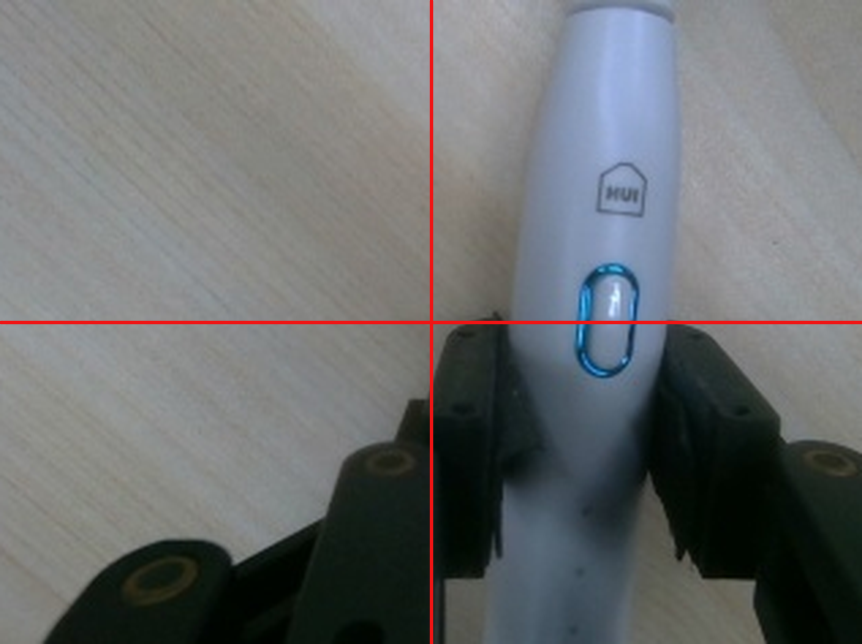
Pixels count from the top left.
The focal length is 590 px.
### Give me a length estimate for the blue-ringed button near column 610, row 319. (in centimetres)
1.6 cm

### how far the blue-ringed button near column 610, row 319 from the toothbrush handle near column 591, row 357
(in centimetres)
0.6 cm

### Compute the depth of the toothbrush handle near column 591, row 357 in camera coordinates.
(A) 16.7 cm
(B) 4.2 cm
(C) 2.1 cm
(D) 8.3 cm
(D)

